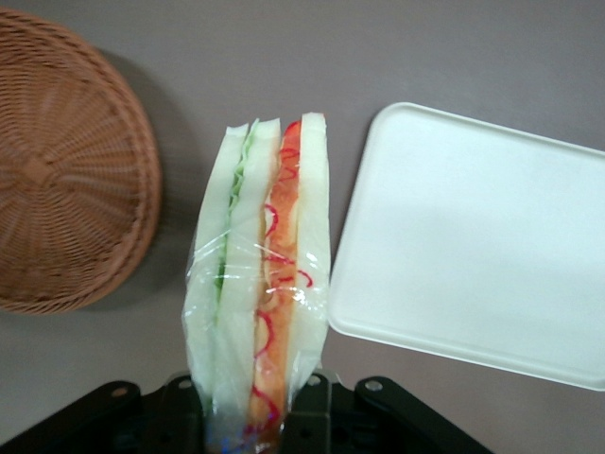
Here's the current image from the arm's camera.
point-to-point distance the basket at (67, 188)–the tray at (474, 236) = 44.8 centimetres.
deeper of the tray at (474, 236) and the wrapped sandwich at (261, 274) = The tray.
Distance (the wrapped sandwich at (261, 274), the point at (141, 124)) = 27.4 centimetres.
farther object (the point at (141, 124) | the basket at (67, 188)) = The basket at (67, 188).
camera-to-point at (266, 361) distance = 11.3 centimetres.
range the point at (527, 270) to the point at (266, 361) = 40.5 centimetres.
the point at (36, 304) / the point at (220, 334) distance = 36.8 centimetres.
